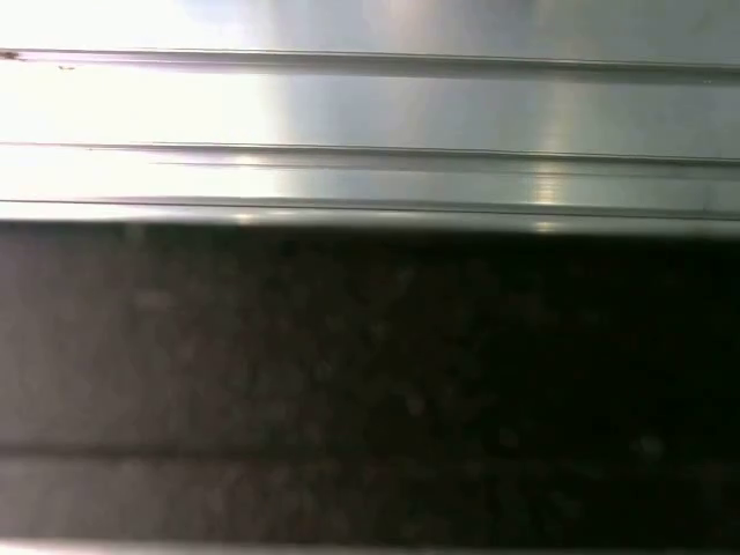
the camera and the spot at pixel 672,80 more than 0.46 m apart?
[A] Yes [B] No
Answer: B
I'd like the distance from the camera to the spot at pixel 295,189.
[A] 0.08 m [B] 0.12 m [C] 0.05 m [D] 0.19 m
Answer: D
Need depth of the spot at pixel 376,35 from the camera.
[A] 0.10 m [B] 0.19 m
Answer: B
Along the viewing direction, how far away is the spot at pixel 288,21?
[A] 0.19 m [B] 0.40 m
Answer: A
